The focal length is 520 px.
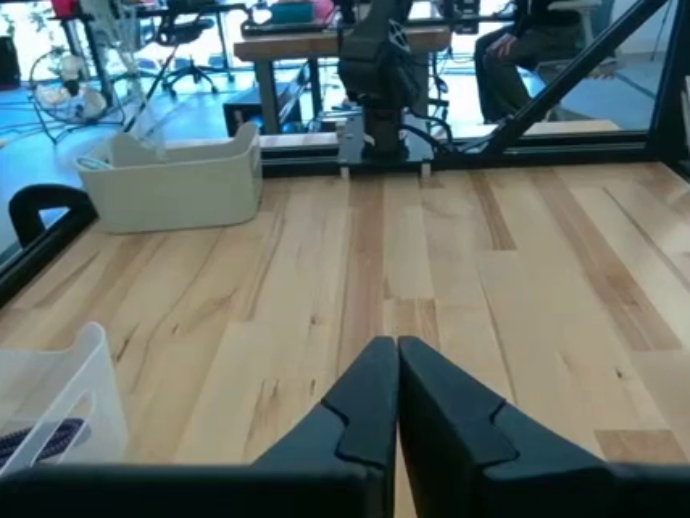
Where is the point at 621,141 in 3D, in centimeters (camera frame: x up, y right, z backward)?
(15.8, 37.3, -70.0)

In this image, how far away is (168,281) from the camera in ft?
1.695

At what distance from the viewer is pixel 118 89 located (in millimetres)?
3850

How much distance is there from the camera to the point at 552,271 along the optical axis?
48.0 cm

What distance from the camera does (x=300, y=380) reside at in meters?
0.386

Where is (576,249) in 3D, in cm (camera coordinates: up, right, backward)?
(0.9, 22.8, -51.0)

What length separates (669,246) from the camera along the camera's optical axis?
503mm

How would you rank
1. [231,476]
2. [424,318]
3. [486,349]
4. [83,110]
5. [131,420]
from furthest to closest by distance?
[83,110], [424,318], [486,349], [131,420], [231,476]

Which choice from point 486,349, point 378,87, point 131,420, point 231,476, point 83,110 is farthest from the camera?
point 83,110

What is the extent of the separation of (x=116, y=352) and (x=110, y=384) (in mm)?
112

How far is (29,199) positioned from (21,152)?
11.661ft

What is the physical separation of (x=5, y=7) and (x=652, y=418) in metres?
4.698

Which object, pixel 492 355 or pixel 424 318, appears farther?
pixel 424 318

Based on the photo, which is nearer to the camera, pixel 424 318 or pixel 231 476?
pixel 231 476

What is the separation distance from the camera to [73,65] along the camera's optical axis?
3.681 m

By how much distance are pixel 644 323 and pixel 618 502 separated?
1.428 ft

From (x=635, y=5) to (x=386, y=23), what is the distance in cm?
28.5

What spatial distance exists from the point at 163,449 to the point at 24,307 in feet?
0.835

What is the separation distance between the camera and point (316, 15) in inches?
79.03

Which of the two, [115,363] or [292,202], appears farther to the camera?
[292,202]

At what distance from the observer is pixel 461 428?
6.6cm

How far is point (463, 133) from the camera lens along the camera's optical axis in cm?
76.0

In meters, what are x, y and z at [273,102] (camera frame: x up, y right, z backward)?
(0.574, -0.263, -1.939)
